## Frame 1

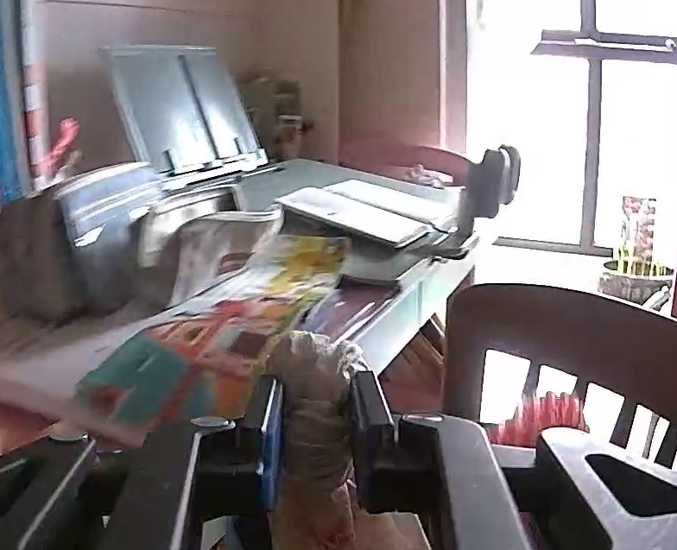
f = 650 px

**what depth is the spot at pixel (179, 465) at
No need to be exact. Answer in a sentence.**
The depth is 9cm.

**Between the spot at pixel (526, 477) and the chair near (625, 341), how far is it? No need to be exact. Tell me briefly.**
47cm or so.

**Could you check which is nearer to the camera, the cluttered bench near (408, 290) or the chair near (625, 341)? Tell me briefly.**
Going with the chair.

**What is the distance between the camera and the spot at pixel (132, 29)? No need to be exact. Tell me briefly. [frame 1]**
Around 99cm.

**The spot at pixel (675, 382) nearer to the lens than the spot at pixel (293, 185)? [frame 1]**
Yes

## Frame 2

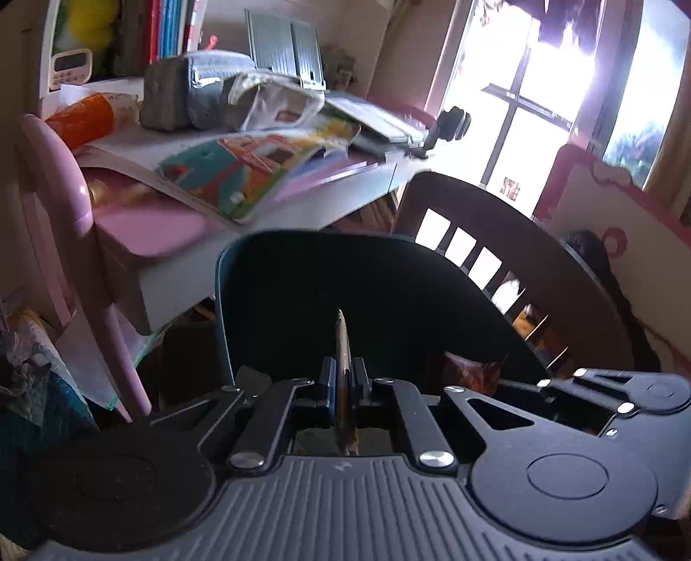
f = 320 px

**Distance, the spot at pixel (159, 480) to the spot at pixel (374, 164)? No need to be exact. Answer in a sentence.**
I get 52cm.

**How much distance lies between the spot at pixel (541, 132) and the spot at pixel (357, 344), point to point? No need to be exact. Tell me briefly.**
About 274cm, straight-line.

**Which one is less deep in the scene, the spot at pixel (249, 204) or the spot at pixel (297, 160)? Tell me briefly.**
Should be the spot at pixel (249, 204).

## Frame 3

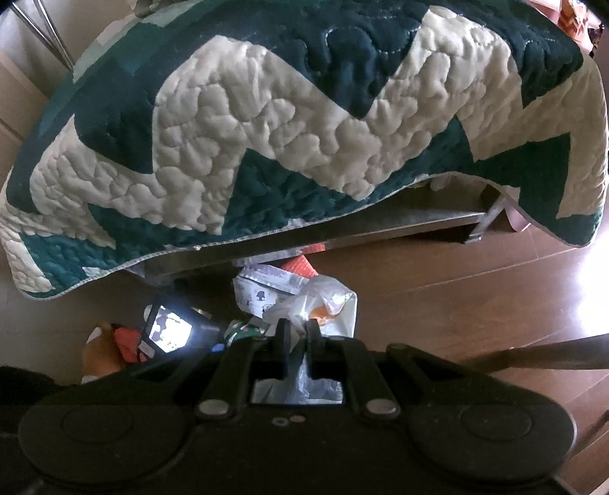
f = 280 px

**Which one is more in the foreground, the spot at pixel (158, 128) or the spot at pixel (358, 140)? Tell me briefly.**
The spot at pixel (158, 128), I think.

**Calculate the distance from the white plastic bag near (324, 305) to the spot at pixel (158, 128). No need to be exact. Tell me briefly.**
Around 15cm, point to point.

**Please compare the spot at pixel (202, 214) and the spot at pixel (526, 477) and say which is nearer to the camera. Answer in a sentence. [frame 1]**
I'd say the spot at pixel (526, 477).

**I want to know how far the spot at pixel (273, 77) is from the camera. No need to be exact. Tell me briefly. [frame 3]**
Roughly 13cm from the viewpoint.

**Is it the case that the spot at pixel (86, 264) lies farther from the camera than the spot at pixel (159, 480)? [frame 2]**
Yes

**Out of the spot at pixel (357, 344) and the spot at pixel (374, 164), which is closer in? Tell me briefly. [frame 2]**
The spot at pixel (357, 344), by the look of it.

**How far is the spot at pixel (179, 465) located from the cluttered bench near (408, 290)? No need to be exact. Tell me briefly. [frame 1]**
Straight line: 61cm.

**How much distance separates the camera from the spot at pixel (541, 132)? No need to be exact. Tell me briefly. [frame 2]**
Close to 209cm.

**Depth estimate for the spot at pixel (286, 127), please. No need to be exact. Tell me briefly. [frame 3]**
16cm from the camera.

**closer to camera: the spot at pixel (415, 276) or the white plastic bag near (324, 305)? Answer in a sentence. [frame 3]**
I'd say the white plastic bag near (324, 305).

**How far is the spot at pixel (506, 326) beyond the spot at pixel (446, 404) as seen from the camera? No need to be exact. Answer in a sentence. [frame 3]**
The spot at pixel (506, 326) is farther by 32cm.

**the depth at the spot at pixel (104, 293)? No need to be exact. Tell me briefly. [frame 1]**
Estimated at 49cm.

